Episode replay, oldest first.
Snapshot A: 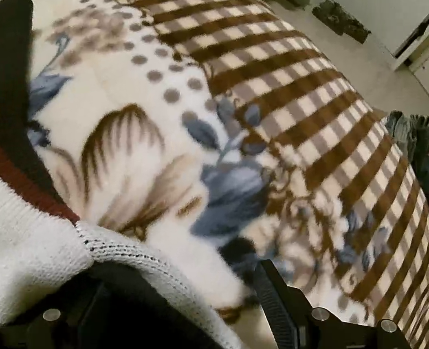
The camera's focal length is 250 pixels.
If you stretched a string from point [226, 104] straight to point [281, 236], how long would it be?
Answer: 4 in
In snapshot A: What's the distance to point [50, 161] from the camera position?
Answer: 5 in
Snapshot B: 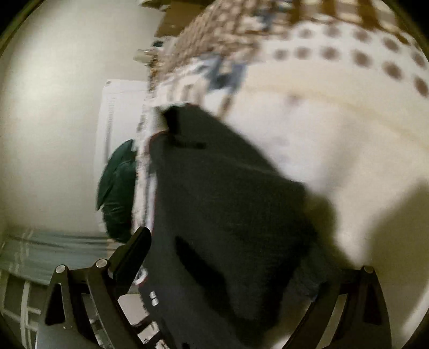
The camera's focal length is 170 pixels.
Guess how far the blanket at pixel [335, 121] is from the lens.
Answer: 3 in
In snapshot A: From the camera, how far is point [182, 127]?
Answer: 6 in
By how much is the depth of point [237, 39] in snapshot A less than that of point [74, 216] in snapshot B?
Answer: 51 in
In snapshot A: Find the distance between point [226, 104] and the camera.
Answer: 7 in
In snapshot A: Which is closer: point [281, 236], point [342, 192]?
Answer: Point [281, 236]
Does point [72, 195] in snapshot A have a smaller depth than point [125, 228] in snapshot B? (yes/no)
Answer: Yes
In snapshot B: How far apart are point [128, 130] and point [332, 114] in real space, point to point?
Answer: 67 in
